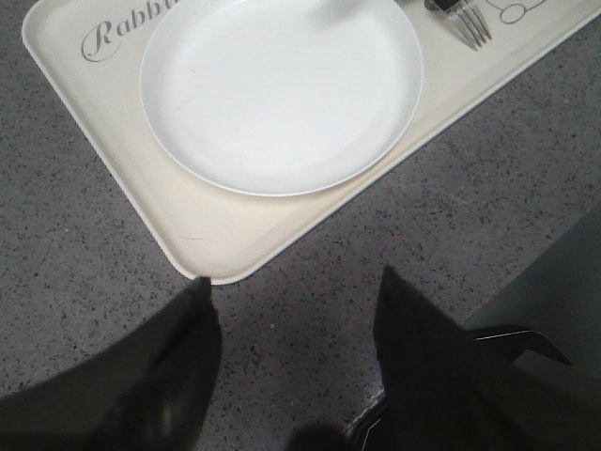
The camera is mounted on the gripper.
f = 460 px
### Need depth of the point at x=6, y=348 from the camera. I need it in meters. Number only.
0.265

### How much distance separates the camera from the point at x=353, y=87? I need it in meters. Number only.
0.313

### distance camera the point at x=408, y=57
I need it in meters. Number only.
0.308

